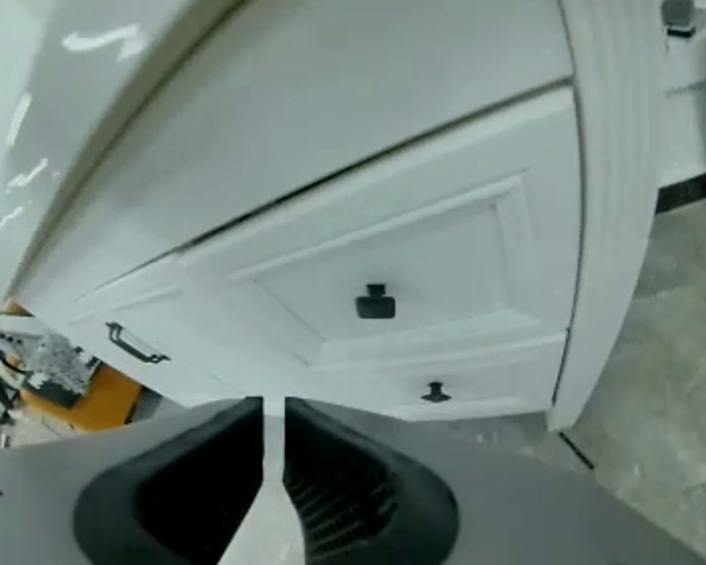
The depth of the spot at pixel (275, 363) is 38.9 centimeters.
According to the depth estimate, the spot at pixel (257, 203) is 17.0 centimeters from the camera.
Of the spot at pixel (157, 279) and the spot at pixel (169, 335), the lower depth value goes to the spot at pixel (157, 279).
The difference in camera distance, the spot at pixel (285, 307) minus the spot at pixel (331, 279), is 4.1 centimeters.
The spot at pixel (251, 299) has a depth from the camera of 26.9 centimeters.
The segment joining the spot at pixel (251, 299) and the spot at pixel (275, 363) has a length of 15.2 centimeters.
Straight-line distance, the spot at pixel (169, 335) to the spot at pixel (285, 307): 22.1 centimeters.
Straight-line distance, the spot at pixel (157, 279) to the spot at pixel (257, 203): 16.3 centimeters.
